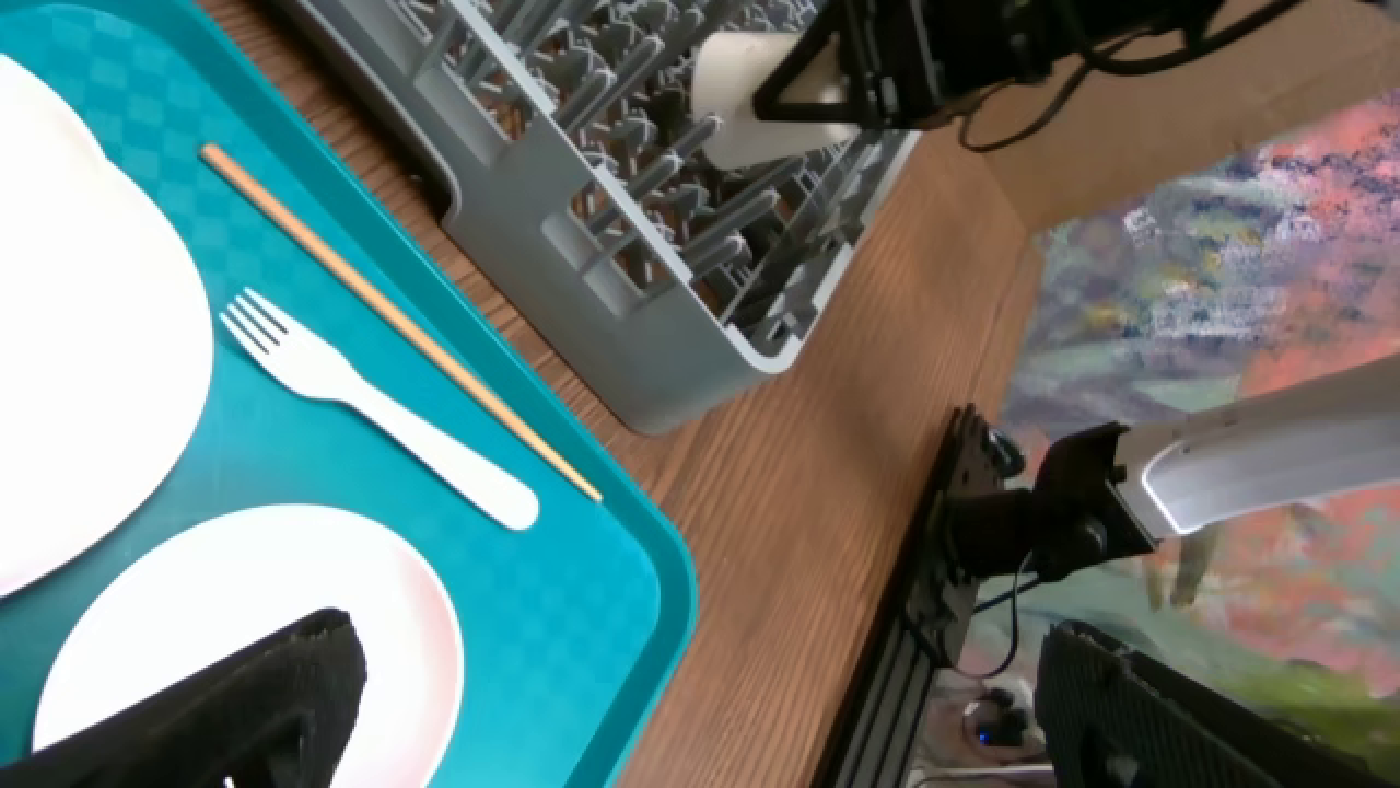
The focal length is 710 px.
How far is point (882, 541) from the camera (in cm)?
55.0
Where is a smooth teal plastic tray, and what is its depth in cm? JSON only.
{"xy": [572, 592], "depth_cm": 36.0}
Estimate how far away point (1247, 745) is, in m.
0.062
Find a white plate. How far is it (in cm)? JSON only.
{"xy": [274, 561], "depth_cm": 24.5}
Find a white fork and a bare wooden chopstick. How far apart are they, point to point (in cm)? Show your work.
White fork: at (294, 353), depth ≈ 29.9 cm
Bare wooden chopstick: at (211, 152), depth ≈ 30.0 cm
Offset in the image plane ≈ 9.4 cm
Depth offset = 30.0 − 29.9 = 0.1 cm
Straight-line distance = √(offset in the image plane² + depth offset²) = √(9.4² + 0.1²) = 9.4 cm
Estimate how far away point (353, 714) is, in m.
0.096
